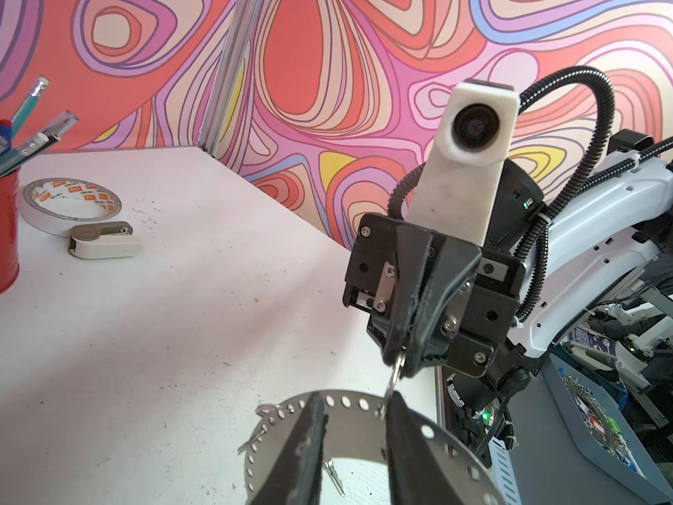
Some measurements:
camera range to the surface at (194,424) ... 27.6 centimeters
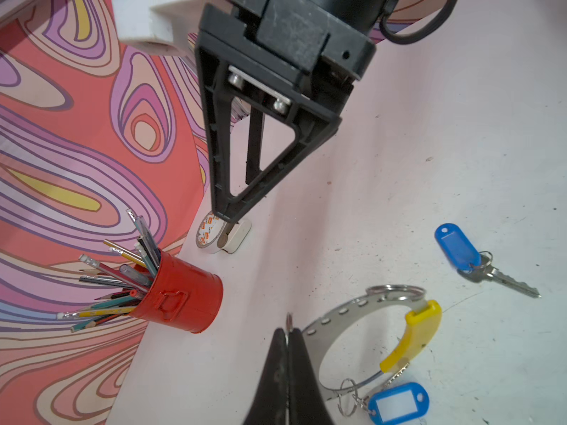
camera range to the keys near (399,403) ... 19.3 centimeters
